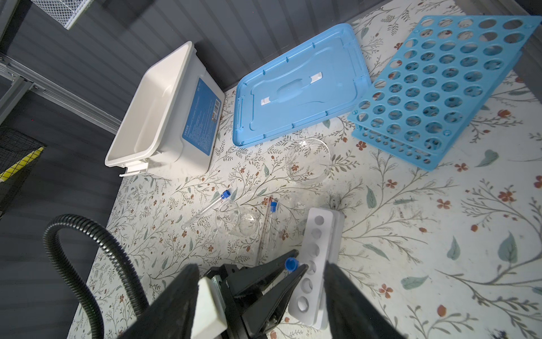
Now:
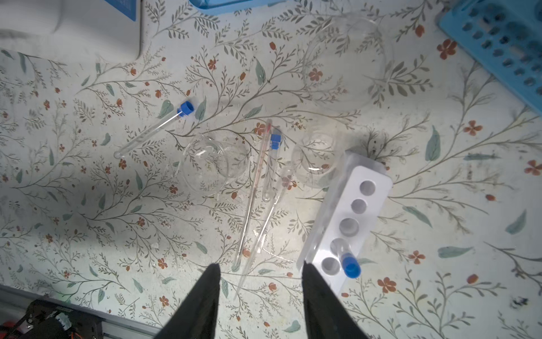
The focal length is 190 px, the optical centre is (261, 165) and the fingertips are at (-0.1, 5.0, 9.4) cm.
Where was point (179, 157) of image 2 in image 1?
[218, 225]
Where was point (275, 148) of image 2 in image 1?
[274, 211]
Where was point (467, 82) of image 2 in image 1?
[378, 159]
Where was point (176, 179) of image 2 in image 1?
[214, 241]
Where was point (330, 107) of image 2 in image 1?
[304, 183]
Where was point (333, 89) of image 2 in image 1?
[305, 173]
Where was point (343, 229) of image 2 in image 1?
[310, 253]
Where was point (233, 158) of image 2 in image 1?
[249, 222]
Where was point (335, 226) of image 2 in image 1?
[305, 252]
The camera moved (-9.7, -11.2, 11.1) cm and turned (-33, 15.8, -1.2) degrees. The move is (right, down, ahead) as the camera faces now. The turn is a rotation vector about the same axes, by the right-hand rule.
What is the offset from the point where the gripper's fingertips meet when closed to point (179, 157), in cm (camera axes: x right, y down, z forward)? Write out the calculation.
Same point in image 1: (218, 225)
Lens distortion: small, but non-square pixels can throw off triangulation
Estimated depth ~ 28.8 cm
Right of the camera ~ -12.3 cm
Down from the camera ~ -1.1 cm
From the fingertips = (right, down, depth) - fingertips = (-12.3, -1.1, 28.8) - (-0.1, 5.0, 9.4) = (-12.2, -6.1, 19.4) cm
Would closing now pinch that exact spot? no
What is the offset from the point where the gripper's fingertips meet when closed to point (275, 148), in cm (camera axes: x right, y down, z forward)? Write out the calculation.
Same point in image 1: (274, 211)
Lens distortion: small
Without the rotation = (274, 211) rotated by (33, -15.8, 1.2) degrees = (219, 97)
Shift in x = 219 - 275 = -56 px
Pixels from centre = 219 - 261 = -42 px
Depth = (focal length * move right - pixels from centre * move ahead) / shift = (190 * (-9.7) - (-42) * 11.1) / (-56) = (-1843 - (-466.2)) / (-56) = -1376.8 / (-56) = 24.6 cm
Right of the camera ~ 1.8 cm
Down from the camera ~ -2.0 cm
From the fingertips = (right, down, depth) - fingertips = (1.8, -2.0, 24.6) - (-0.1, 5.0, 9.4) = (1.9, -7.0, 15.2) cm
Would closing now pinch that exact spot? no
